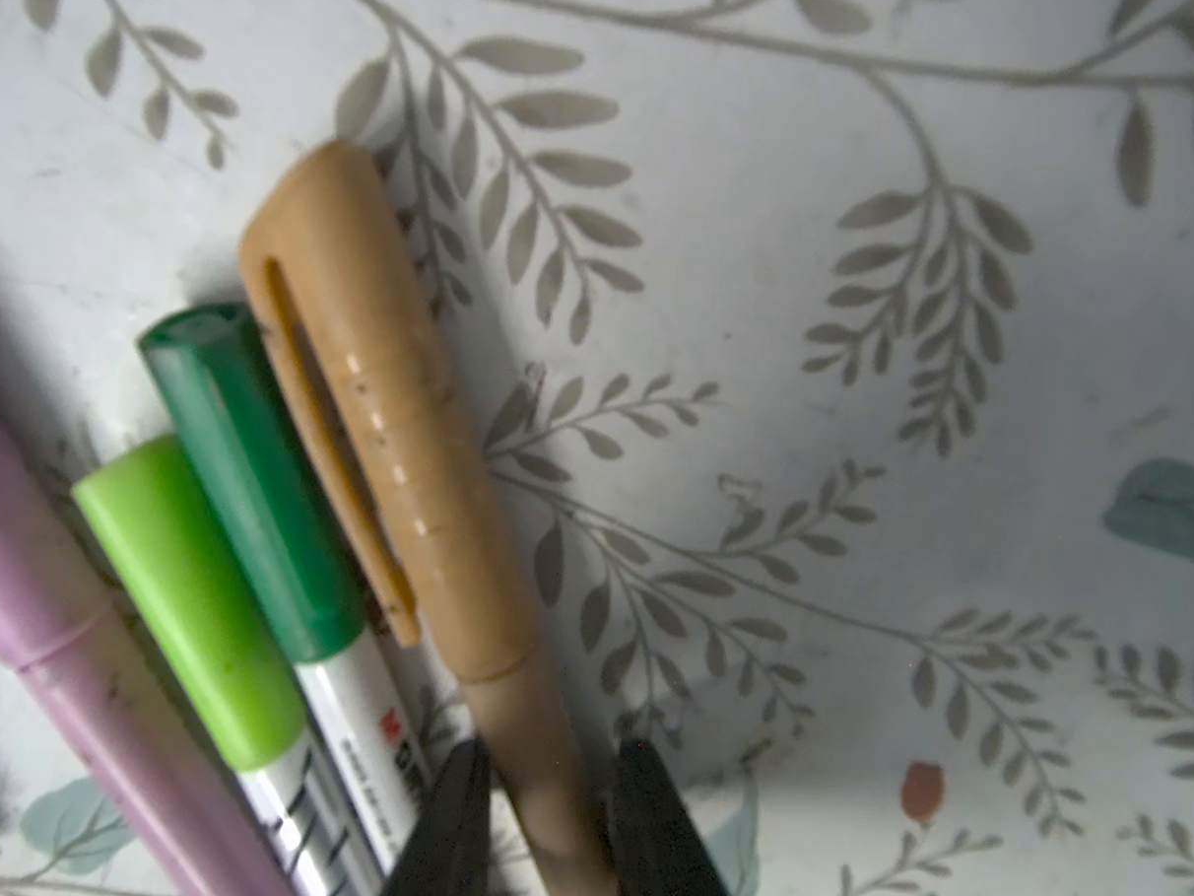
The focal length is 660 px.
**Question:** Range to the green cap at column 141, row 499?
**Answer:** It's about 3.0 inches away.

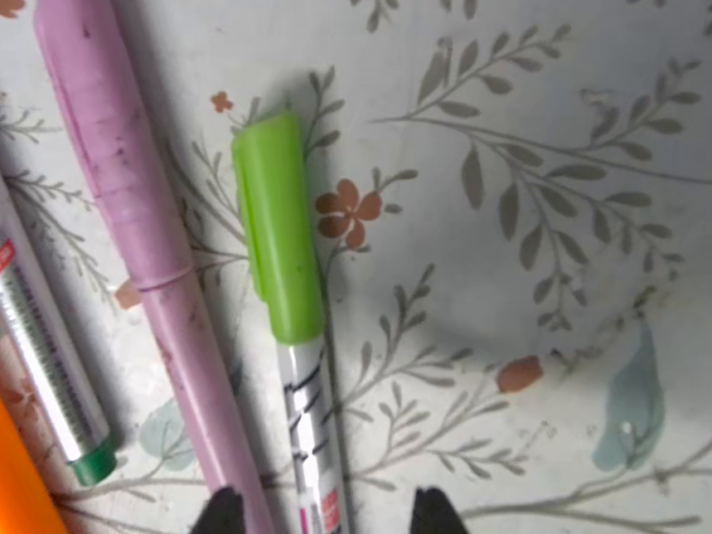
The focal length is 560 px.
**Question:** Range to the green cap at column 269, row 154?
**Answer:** It's about 4.0 inches away.

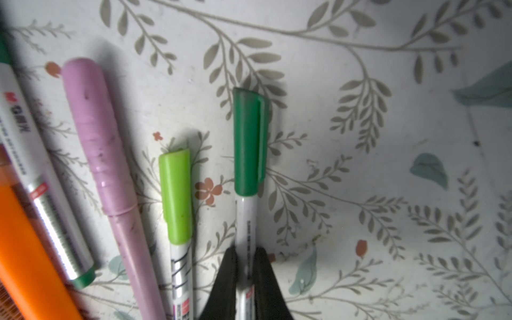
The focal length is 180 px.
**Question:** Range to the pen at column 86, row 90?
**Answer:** It's about 2.6 inches away.

